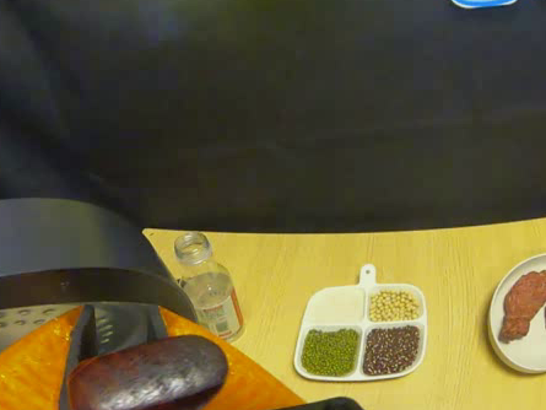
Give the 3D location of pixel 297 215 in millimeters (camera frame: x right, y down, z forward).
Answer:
(45, 22, 718)

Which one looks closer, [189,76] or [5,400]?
[5,400]

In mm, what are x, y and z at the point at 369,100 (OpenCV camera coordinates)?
(154, -166, 566)

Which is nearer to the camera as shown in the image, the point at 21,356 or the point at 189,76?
the point at 21,356

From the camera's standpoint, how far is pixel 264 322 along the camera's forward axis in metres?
0.548

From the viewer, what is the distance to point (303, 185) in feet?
2.218

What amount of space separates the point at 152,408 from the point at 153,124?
62.0cm

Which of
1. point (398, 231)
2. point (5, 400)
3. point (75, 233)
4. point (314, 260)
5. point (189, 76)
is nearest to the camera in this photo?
point (5, 400)

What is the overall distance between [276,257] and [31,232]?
56.3 centimetres

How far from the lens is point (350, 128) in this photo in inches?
23.62

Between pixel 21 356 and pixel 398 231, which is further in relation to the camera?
pixel 398 231

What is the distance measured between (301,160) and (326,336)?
0.313 m

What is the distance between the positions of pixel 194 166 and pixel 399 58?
39.7cm

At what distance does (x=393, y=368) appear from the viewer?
0.439 m

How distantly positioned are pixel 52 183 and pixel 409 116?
68.9 centimetres

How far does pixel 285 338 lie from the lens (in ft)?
1.699

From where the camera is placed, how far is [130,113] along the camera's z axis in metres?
0.616

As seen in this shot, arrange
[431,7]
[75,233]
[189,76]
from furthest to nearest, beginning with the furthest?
[189,76], [431,7], [75,233]

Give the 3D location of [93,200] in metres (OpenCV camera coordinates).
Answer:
(-0.367, -0.005, 0.758)

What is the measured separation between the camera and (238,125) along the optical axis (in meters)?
0.614

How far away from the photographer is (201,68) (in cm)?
55.4

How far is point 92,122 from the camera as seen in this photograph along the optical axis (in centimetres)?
63.3

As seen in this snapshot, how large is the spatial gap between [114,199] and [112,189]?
2.6cm
